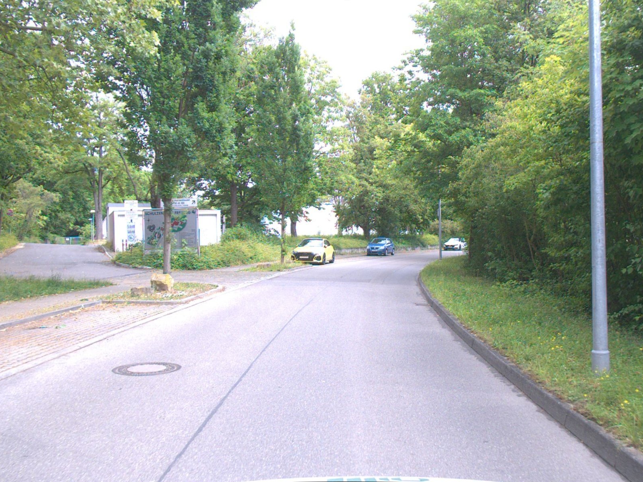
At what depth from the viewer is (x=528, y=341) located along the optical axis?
27.1 feet

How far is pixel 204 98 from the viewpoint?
16868mm

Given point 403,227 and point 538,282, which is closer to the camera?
point 538,282

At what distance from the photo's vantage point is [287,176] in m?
31.3

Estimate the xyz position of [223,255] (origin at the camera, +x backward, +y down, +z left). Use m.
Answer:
(-32.94, 0.70, 4.93)

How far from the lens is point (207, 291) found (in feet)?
57.9

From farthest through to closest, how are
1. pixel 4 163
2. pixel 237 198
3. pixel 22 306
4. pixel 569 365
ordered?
1. pixel 237 198
2. pixel 4 163
3. pixel 22 306
4. pixel 569 365

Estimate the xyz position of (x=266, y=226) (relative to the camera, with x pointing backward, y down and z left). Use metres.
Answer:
(-52.88, -1.11, 4.45)

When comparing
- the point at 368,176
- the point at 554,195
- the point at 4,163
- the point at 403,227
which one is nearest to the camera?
the point at 554,195

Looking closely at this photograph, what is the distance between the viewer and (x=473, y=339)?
968cm

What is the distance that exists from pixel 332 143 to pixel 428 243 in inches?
992

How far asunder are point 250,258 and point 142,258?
693 centimetres

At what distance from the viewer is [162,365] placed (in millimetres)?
8020

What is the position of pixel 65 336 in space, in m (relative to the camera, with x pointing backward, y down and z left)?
(-10.07, 1.40, 3.91)

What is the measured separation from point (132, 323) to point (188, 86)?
7.38m

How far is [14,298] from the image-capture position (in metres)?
15.2

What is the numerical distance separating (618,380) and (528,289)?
37.0 feet

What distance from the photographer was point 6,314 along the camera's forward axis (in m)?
12.4

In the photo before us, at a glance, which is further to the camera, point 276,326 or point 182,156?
point 182,156

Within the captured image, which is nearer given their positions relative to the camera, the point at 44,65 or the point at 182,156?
the point at 44,65

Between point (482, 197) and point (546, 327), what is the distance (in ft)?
34.5

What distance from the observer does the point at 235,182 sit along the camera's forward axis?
42746 millimetres

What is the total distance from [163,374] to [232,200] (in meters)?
39.6
